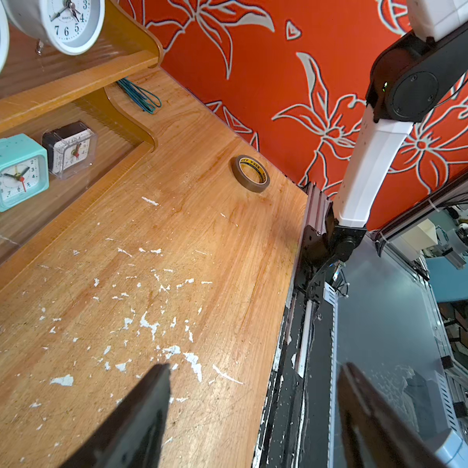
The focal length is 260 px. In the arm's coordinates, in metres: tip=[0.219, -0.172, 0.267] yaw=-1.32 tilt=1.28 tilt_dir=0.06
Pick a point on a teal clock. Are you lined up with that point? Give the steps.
Teal clock: at (8, 163)
Where the gripper would land if it went straight down: (108, 447)
Offset right in the image ≈ -0.181 m
Offset up in the image ≈ 0.195 m
Image right, in the arm's axes = (cos(yaw), sin(yaw)) = (cos(-1.32), sin(-1.32)) = (0.248, -0.969)
Image up, in the arm's axes = (-sin(yaw), cos(yaw)) = (0.969, 0.248)
Move = offset right × image right + offset up × image up = -0.181 × (0.248, -0.969) + 0.195 × (0.969, 0.248) = (0.144, 0.224) m
Goal = tip + move = (0.219, -0.172) + (0.144, 0.224) = (0.363, 0.052) m
Distance to move = √(0.144² + 0.224²) = 0.266 m
Lined up (within 0.02 m)? 0.266 ≥ 0.02, so no
